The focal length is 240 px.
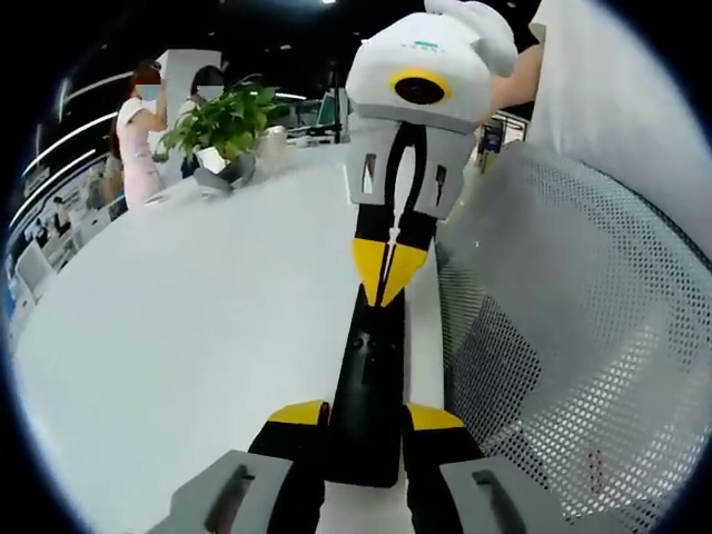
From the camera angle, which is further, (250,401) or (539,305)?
(539,305)

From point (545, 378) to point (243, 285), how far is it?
0.271m

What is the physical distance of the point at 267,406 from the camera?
0.396 feet

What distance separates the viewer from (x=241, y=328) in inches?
6.56

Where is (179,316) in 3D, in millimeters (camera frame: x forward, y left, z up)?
(169, 179, -28)

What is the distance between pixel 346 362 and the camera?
0.464 ft

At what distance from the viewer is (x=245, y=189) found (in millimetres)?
476

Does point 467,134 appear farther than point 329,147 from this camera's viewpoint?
No

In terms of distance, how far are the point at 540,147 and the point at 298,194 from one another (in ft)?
1.346

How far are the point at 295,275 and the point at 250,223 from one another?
170mm

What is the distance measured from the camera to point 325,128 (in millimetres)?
1328

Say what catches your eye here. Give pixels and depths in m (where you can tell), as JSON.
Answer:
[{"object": "potted plant", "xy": [223, 128], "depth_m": 0.414}, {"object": "mesh basket", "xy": [579, 334]}, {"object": "white perforated mesh panel", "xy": [567, 356]}, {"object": "white counter", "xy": [189, 334], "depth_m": 0.156}, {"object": "black remote", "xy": [371, 378], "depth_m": 0.129}]

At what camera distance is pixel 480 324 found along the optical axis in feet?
0.629

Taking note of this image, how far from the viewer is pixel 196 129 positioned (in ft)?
1.293

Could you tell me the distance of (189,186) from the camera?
0.632 m

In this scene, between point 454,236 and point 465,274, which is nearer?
point 465,274

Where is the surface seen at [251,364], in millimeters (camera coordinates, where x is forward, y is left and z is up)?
(143, 81, -54)

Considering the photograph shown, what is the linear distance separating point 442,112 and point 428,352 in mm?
153
